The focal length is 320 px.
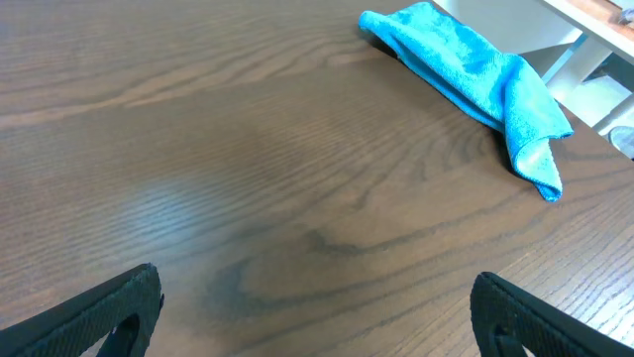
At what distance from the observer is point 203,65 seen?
34.5 cm

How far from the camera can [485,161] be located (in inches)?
13.30

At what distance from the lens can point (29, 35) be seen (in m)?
0.326

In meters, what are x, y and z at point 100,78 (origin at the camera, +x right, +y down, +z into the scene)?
(-0.207, -0.095, 0.308)

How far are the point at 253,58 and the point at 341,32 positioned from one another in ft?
0.459

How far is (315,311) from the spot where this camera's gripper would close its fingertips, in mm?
138

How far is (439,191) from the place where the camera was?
303 mm

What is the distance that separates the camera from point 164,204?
245mm

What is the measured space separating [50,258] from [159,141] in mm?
116

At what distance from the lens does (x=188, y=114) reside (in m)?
0.302

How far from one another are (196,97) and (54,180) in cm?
13.7

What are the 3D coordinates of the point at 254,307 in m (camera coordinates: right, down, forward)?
(-0.040, 0.088, 0.215)

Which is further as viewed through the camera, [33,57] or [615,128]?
[615,128]

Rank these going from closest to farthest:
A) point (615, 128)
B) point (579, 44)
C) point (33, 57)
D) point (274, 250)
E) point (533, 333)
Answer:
point (533, 333) → point (274, 250) → point (33, 57) → point (579, 44) → point (615, 128)

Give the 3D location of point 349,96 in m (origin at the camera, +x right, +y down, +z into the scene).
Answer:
(0.039, -0.090, 0.359)

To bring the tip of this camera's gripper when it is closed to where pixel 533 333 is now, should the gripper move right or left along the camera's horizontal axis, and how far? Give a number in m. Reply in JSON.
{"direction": "right", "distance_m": 0.048}

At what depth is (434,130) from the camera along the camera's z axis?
0.352m

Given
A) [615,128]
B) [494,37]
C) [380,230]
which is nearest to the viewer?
[380,230]

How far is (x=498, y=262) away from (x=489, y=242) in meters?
0.018

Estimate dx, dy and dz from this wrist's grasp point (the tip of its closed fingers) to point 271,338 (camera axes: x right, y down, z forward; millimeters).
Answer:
(-27, 69, 111)

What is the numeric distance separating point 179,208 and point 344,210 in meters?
0.131

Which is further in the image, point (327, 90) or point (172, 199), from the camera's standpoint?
point (327, 90)

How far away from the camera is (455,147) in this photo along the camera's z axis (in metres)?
0.343

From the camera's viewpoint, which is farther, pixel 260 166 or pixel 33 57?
pixel 33 57

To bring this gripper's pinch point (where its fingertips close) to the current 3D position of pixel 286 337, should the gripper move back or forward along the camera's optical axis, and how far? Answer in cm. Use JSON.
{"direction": "forward", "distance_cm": 11.3}

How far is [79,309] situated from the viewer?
0.065m

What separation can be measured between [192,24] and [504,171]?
0.393 metres
